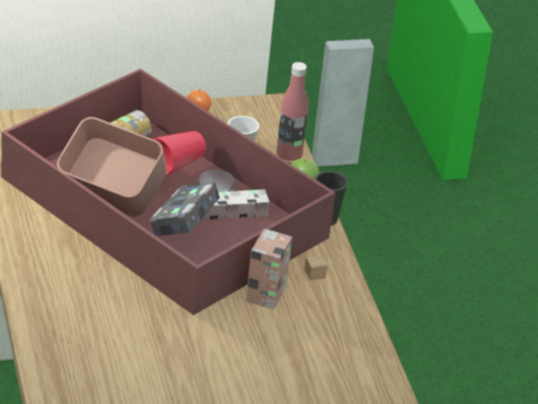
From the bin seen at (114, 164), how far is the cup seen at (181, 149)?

0.15 meters

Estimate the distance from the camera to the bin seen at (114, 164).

4.24 meters

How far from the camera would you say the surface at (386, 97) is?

6.40 meters

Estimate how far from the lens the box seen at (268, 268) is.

3.98 meters

